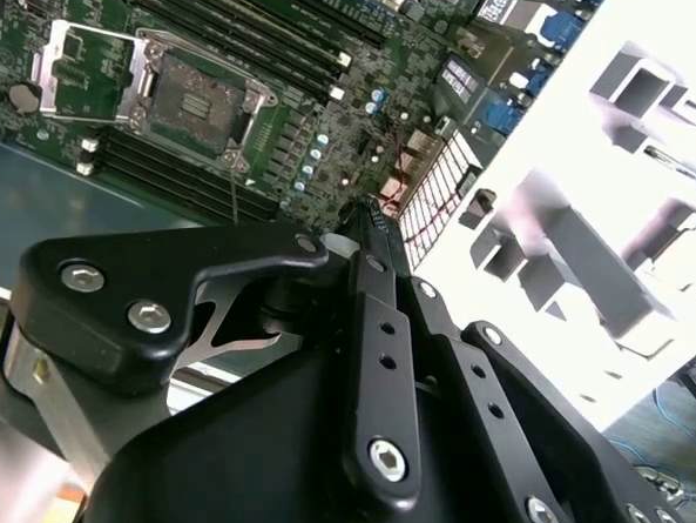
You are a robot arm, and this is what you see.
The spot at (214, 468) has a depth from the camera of 6 cm.
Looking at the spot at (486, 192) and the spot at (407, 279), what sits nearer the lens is the spot at (407, 279).
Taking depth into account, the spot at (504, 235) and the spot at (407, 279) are 28 cm apart.
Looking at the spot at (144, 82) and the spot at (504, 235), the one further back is the spot at (504, 235).
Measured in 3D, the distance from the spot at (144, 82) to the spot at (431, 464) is 33 cm.
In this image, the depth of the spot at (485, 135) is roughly 23 cm.
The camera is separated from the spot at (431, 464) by 8 cm.
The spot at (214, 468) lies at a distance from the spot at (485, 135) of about 21 cm.
